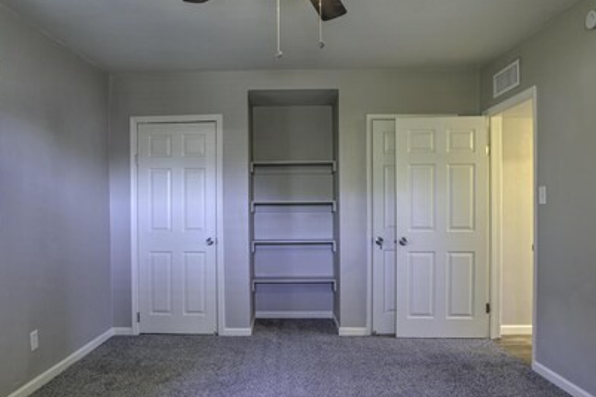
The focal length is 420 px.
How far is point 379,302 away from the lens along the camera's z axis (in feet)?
12.9

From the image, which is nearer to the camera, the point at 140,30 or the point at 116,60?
the point at 140,30

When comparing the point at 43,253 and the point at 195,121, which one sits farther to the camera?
the point at 195,121

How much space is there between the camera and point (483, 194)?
12.6 ft

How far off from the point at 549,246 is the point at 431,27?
1740 millimetres

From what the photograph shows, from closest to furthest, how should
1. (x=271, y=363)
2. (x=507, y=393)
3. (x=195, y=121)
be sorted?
(x=507, y=393), (x=271, y=363), (x=195, y=121)

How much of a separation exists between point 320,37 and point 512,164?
2195 mm

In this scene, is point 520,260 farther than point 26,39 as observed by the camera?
Yes

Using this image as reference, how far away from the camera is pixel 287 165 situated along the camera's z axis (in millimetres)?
4620

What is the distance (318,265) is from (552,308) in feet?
7.55

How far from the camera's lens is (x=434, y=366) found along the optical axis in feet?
10.3

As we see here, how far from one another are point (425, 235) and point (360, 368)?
137 cm

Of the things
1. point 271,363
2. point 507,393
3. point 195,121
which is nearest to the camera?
point 507,393

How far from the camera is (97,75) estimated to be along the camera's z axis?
3718 mm

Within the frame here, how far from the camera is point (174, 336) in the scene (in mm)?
3804

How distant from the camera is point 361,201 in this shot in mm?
3979

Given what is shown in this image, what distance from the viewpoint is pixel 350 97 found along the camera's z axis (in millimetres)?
3982

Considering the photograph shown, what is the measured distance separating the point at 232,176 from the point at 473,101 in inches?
92.9

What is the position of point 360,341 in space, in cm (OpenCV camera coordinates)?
(56, 130, 373)

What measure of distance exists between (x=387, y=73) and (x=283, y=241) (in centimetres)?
195

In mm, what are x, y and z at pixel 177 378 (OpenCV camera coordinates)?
(-860, 1285, 2852)

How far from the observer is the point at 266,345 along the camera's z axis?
360cm

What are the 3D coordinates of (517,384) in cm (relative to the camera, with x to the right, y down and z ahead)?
(149, 127, 282)
